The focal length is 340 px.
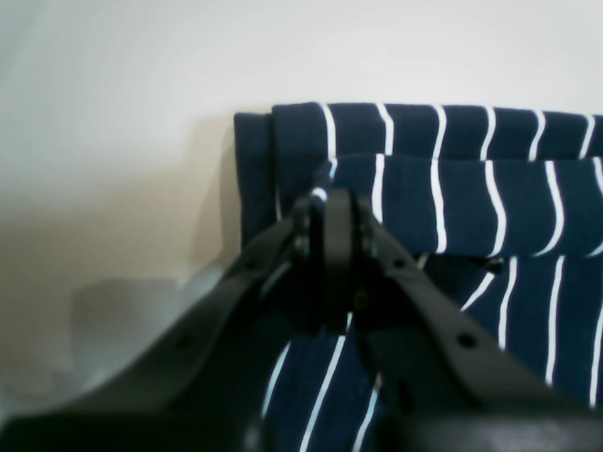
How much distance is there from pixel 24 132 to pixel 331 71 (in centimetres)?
14.6

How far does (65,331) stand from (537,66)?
263 millimetres

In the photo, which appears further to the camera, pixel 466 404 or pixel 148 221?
pixel 148 221

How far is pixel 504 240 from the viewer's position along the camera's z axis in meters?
0.14

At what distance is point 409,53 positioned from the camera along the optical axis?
15.8 cm

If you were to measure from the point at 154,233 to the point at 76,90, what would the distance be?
7.5cm

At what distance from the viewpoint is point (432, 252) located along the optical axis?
0.14m

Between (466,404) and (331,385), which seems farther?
(331,385)

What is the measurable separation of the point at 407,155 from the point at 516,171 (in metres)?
0.05

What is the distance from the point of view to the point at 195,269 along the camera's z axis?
16.8cm

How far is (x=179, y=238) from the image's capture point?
16.8 cm

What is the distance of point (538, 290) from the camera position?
0.15m

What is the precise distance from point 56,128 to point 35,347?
0.11 metres

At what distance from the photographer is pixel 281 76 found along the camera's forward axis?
16.1 centimetres

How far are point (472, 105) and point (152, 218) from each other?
0.533 feet

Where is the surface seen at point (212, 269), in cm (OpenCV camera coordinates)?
(-4.2, 2.1, 16.8)

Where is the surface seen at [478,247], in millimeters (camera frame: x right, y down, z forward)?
(74, 9, 137)

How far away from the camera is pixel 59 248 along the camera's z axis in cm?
17.1

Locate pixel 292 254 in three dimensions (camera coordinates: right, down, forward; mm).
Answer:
(-2, 7, 89)

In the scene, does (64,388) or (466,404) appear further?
(64,388)

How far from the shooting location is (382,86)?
0.16m
